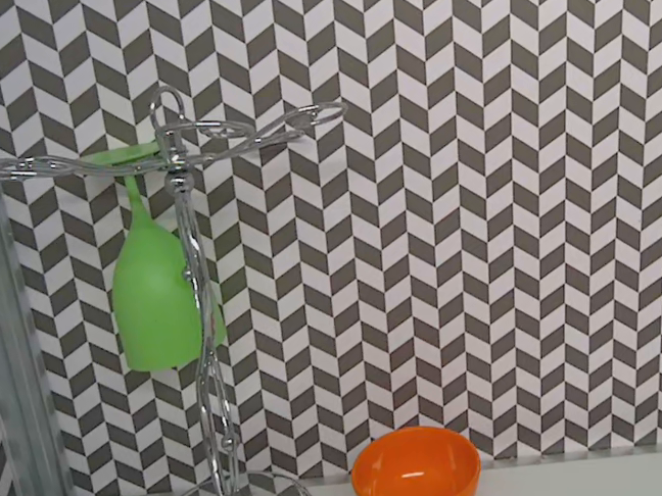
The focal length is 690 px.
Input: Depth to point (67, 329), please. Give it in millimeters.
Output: ~674 mm
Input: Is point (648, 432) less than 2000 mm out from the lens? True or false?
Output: true
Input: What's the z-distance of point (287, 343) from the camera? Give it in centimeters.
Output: ~67.7 cm
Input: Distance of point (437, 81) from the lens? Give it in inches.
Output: ~22.7 in
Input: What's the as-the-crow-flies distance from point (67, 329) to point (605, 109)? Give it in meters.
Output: ~0.519 m
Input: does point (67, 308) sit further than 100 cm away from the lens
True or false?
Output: false
